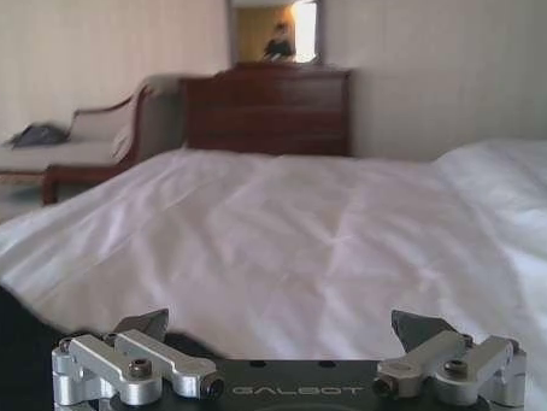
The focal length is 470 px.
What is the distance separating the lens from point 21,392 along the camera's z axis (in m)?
0.463

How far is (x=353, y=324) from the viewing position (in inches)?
23.09

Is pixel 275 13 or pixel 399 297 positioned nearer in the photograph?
pixel 399 297

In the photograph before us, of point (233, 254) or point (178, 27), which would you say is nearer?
point (233, 254)

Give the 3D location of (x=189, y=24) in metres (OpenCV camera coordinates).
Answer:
(-0.626, -1.351, 3.511)

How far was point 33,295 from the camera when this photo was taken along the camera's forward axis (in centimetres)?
67.3

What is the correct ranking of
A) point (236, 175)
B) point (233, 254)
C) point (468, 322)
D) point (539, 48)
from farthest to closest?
point (539, 48), point (236, 175), point (233, 254), point (468, 322)

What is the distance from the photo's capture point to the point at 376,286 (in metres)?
0.678

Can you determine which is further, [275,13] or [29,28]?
[29,28]

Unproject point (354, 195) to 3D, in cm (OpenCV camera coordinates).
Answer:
(19.1, -2.3, 112.3)

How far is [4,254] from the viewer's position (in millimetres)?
828

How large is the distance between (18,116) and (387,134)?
3144mm

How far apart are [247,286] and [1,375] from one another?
0.329m

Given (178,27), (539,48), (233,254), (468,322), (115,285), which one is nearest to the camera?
(468,322)

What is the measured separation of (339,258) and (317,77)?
2356mm

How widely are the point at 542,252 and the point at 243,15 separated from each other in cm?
309.4

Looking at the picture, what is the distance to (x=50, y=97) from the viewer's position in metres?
3.956

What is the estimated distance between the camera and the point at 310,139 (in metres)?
3.067

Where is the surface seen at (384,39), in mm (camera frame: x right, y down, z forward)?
(756, -1131, 3235)

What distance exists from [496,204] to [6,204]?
11.594 ft

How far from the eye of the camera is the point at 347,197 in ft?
3.660

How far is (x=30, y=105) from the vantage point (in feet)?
13.189

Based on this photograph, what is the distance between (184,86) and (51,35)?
1496 mm
